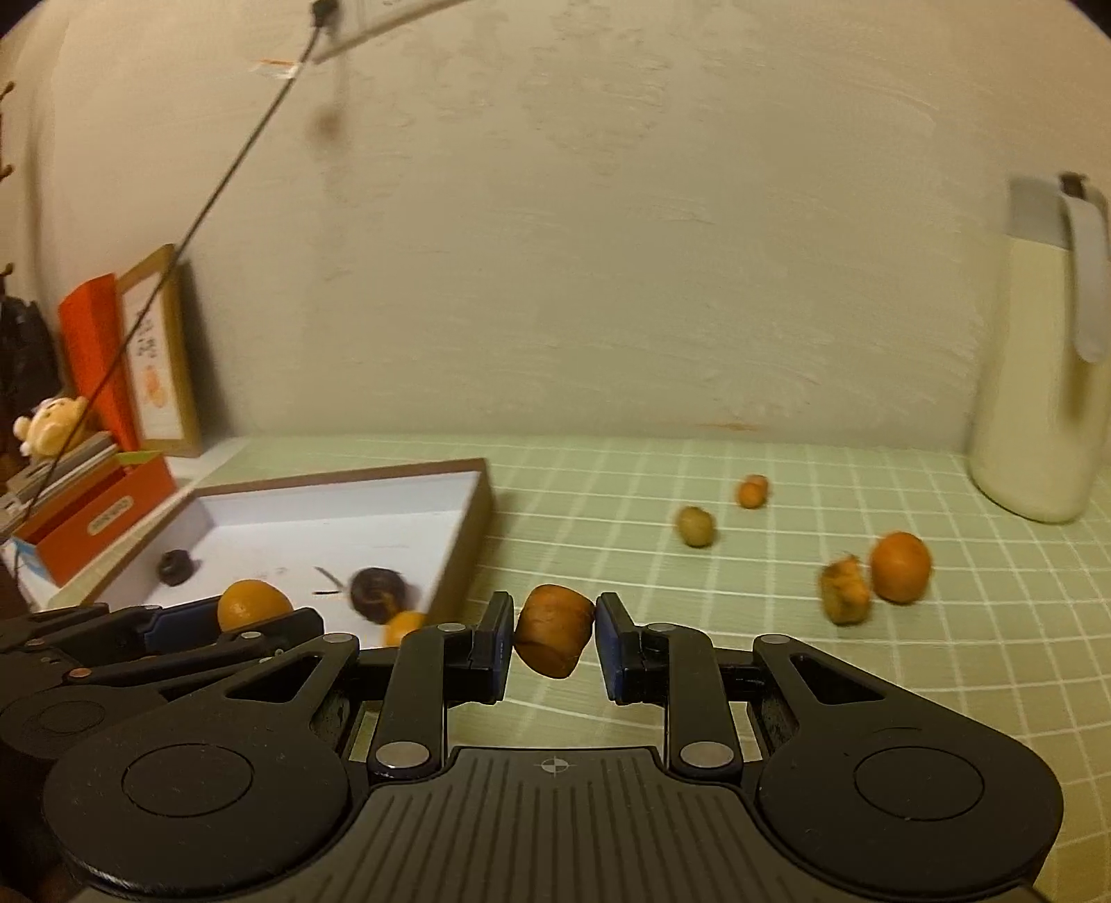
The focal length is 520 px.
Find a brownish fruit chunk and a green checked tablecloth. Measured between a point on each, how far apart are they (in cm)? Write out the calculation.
Brownish fruit chunk: pixel (554, 638), depth ~ 12.2 cm
Green checked tablecloth: pixel (787, 608), depth ~ 27.7 cm
Offset across the image ~ 14.1 cm
Depth offset = 27.7 - 12.2 = 15.5 cm
Straight-line distance = sqrt(offset across the image**2 + depth offset**2) = sqrt(14.1**2 + 15.5**2) = 21.0 cm
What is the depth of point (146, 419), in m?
0.73
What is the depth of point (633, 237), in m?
0.43
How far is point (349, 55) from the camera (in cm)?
40.3
